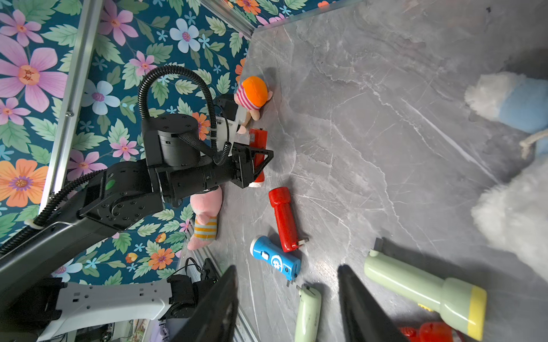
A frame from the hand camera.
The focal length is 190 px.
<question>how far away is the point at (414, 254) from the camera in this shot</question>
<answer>Roughly 259 mm.</answer>
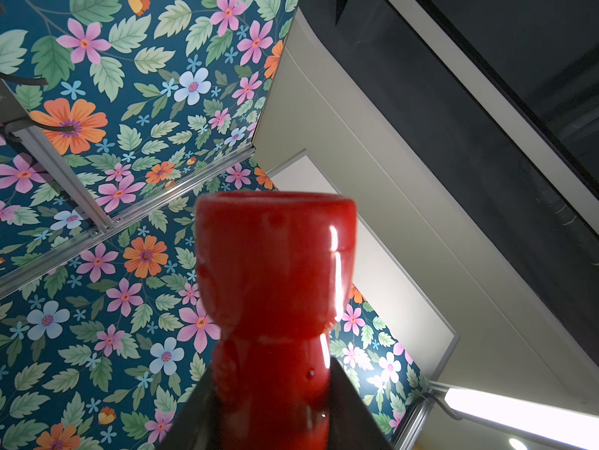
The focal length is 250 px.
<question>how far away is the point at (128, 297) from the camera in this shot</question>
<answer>Roughly 677 mm.</answer>
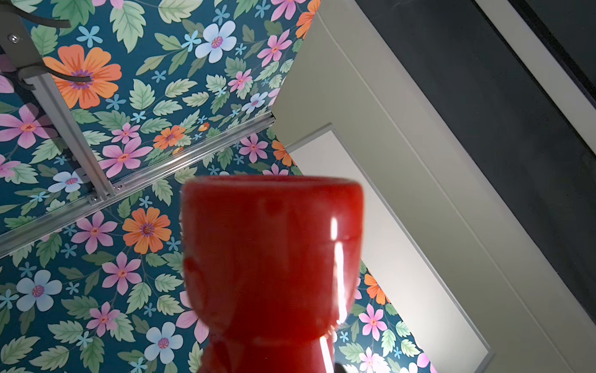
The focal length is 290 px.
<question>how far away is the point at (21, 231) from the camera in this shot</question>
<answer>Roughly 616 mm.</answer>
